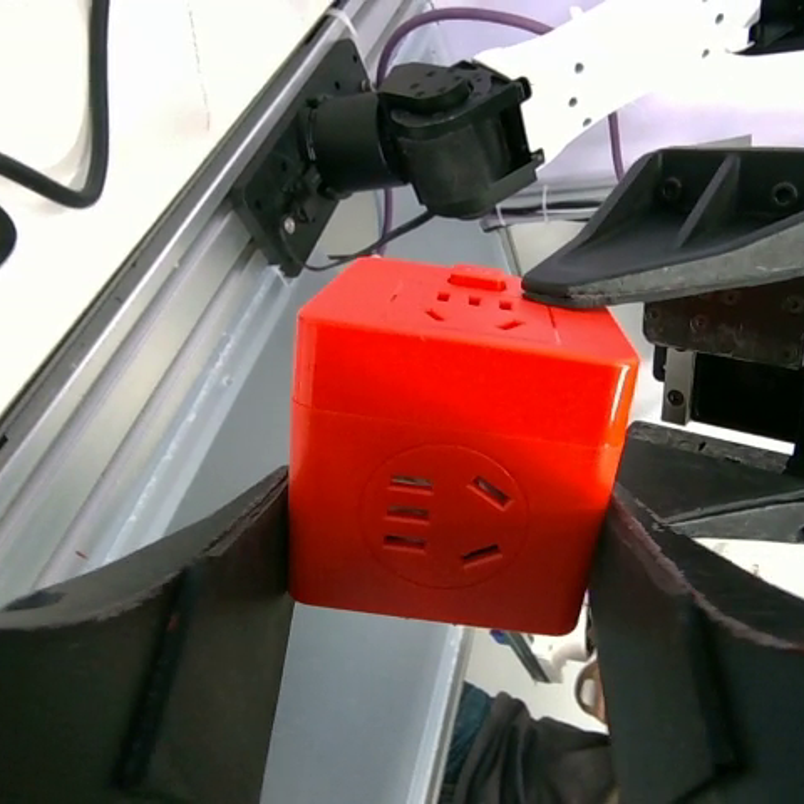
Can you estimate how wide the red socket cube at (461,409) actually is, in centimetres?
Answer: About 5.8 centimetres
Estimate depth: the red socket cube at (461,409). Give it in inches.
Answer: About 4.5 inches
